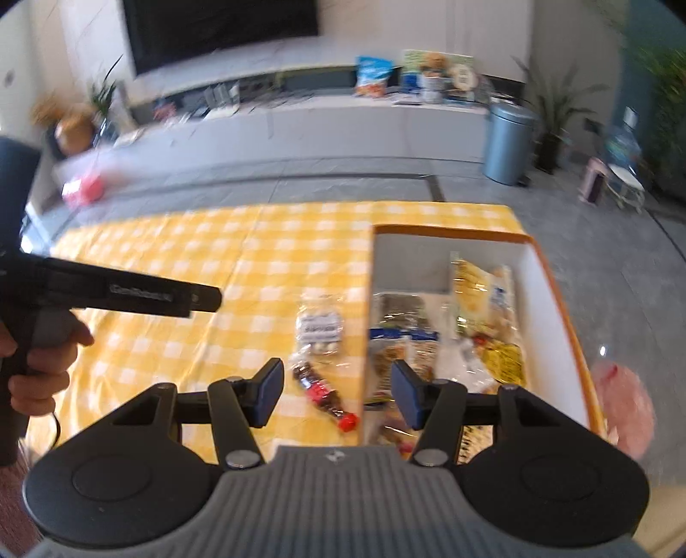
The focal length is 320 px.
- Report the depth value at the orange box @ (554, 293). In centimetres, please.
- 29.7 cm
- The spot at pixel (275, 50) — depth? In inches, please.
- 54.8 in
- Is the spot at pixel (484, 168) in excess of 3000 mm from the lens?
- No
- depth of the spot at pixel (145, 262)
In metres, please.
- 0.540 m
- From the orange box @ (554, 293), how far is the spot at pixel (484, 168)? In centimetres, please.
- 144.9 cm
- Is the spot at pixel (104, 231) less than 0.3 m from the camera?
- No
